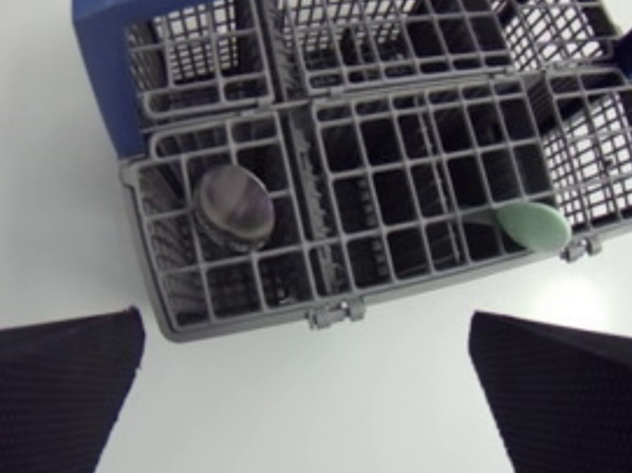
From the camera, how far is the green utensil? Reply in plain English. I'd estimate 0.162 m.
Hey, how wide's the metal spoon? Reply in plain English. Roughly 0.023 m.
What's the camera depth reading for the basket? Reply in plain English. The camera is 0.200 m from the basket.
Let me know the depth of the metal spoon. Reply in plain English. 0.162 m or so.
